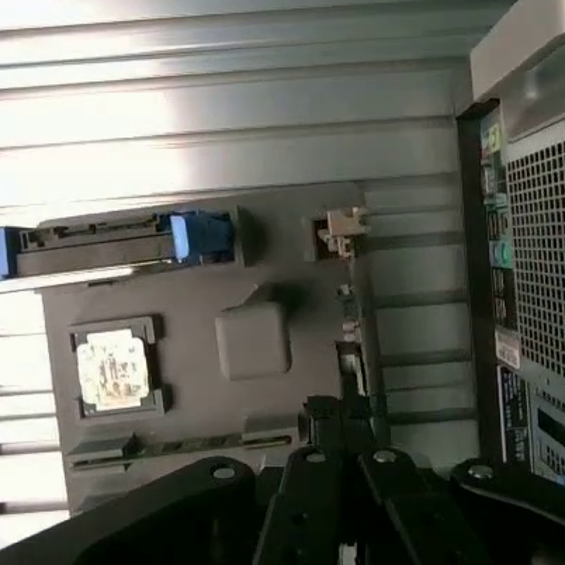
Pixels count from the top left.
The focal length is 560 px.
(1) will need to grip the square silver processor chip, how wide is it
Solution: about 4.3 cm
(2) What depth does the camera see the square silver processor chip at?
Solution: about 34.9 cm
